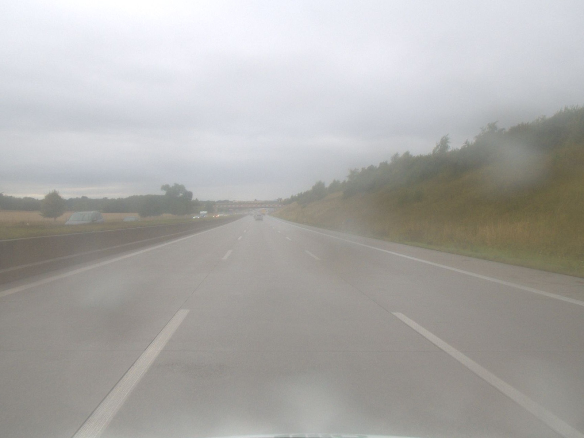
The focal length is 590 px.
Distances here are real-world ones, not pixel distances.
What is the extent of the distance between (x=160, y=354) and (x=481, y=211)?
36.8 metres

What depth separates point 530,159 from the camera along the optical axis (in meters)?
54.0

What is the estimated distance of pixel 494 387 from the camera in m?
5.62

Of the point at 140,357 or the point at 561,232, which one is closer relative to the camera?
the point at 140,357

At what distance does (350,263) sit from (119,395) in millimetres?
14861

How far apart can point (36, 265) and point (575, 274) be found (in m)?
14.6

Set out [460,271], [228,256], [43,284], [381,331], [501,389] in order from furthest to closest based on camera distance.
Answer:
[228,256]
[460,271]
[43,284]
[381,331]
[501,389]

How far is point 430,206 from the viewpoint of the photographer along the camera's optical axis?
5517 centimetres

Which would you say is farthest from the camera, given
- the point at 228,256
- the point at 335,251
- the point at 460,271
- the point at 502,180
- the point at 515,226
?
the point at 502,180

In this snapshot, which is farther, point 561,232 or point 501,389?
point 561,232

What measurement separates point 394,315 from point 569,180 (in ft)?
105

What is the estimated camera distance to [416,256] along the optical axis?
24.1 meters

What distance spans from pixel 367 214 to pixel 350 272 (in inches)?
1940

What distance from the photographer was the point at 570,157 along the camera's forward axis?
43337 mm

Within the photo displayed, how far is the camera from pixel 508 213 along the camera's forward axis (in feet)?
118

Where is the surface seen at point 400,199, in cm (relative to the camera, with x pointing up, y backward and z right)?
(229, -7070, 1305)

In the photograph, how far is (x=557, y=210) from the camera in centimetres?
3064

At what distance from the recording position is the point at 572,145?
4746 cm

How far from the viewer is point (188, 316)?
902cm

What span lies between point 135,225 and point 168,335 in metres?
25.5

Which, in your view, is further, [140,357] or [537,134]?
[537,134]

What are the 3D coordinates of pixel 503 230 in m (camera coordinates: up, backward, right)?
(-0.57, -32.29, 11.56)

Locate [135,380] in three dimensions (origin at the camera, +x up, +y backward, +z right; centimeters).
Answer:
(-145, -554, -147)
